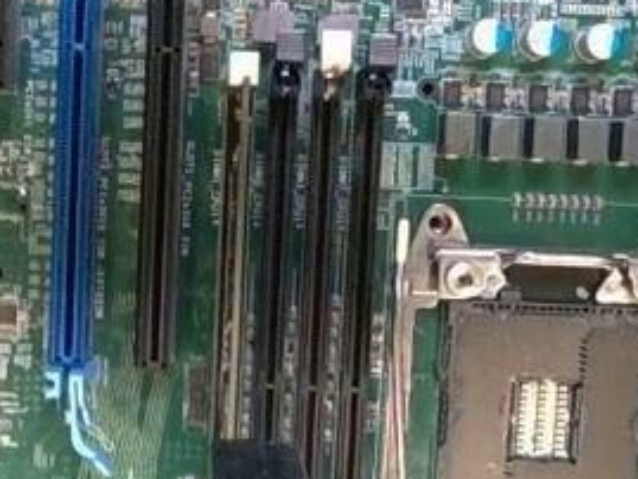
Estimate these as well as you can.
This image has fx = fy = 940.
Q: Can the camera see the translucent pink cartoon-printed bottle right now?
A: No
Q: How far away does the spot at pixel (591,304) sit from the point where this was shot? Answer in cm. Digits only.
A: 23.6
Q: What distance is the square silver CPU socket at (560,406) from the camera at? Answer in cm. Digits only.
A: 23.9
